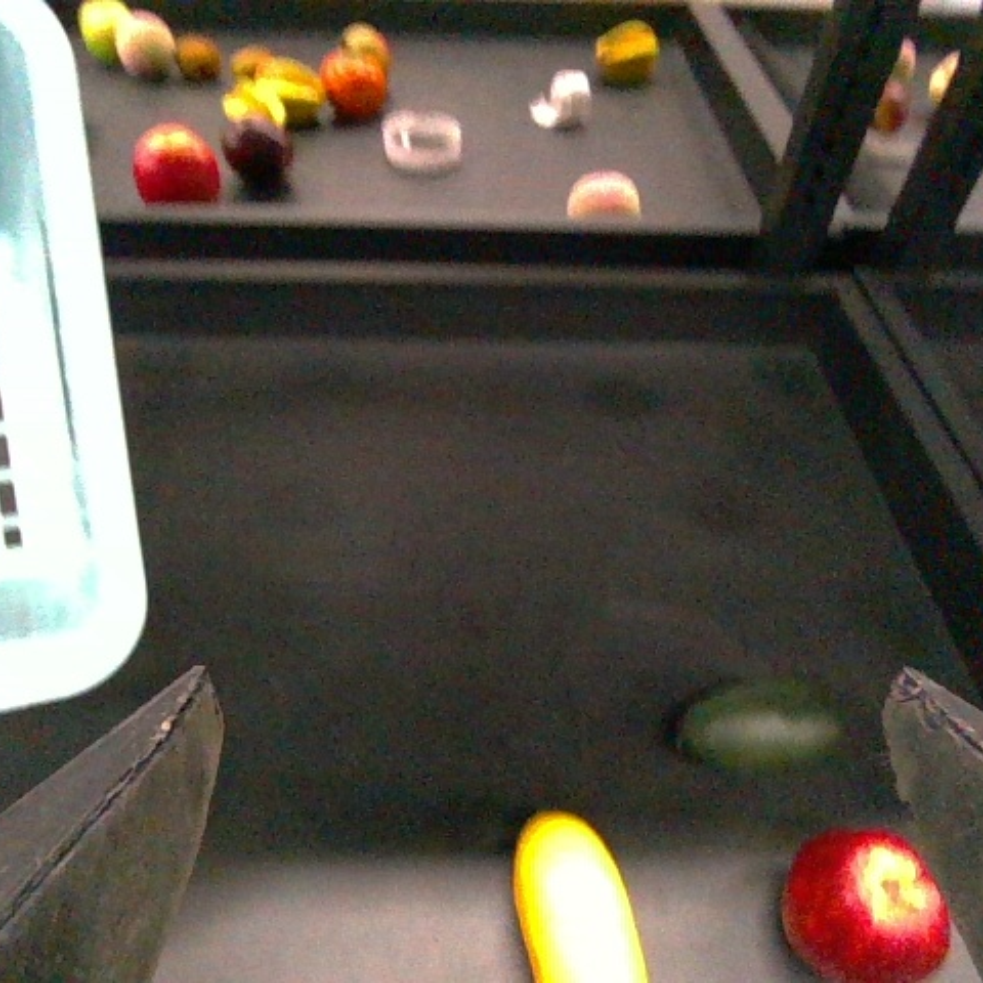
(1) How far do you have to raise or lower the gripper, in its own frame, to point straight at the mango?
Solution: down by 30.1 centimetres
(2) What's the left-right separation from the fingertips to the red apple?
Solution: right by 18.7 centimetres
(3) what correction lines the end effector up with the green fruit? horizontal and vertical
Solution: right by 15.9 centimetres / down by 27.5 centimetres
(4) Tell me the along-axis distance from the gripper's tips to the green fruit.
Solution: 26.7 centimetres
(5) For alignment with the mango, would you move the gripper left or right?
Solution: right
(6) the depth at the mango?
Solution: 39.9 centimetres
